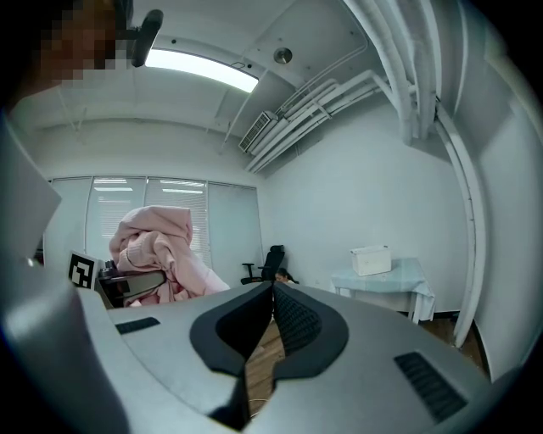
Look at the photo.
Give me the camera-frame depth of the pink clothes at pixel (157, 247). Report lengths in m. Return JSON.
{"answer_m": 0.17}
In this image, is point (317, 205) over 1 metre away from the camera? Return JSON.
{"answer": true}
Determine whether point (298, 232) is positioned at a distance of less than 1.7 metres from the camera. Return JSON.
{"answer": false}
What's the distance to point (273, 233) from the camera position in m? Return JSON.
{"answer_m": 2.84}
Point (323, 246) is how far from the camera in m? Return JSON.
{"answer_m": 1.87}
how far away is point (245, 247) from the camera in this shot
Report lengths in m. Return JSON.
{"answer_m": 2.51}
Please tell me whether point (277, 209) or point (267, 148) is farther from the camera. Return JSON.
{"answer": "point (277, 209)"}
